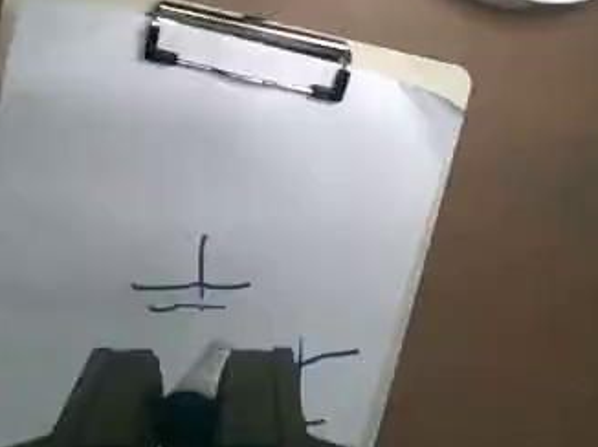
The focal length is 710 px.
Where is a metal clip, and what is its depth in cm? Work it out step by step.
Pixel: (246, 52)
Edges: (146, 27), (350, 73)
Apparent span = sqrt((350 - 146)**2 + (73 - 27)**2) = 209 px
Actual span ~ 9.6 cm
Depth = focal length * actual span / apparent span = 710 * 9.6 / 209 = 32.6 cm
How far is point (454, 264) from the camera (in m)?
0.362
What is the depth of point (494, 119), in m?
0.351
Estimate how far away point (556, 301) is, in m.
0.373
